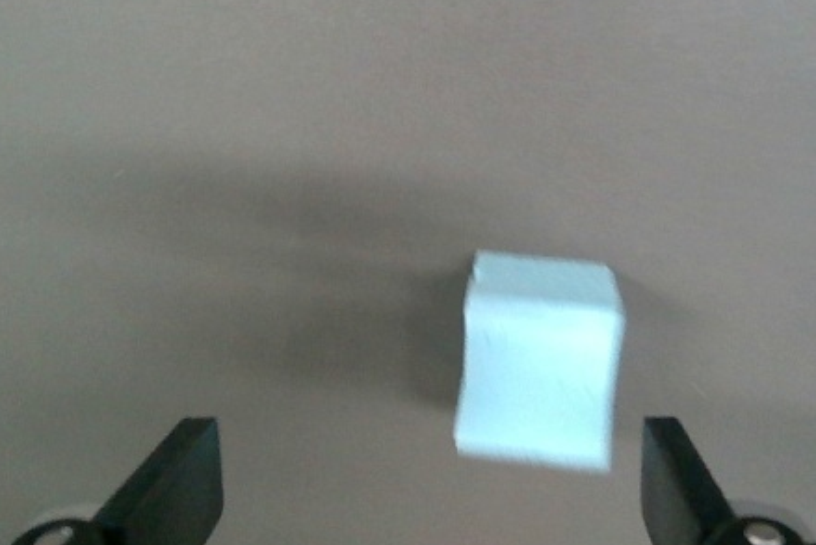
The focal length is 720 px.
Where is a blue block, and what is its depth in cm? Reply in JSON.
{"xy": [539, 358], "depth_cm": 25.9}
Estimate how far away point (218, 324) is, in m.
0.342
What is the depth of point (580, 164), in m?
0.310
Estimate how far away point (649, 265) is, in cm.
31.5
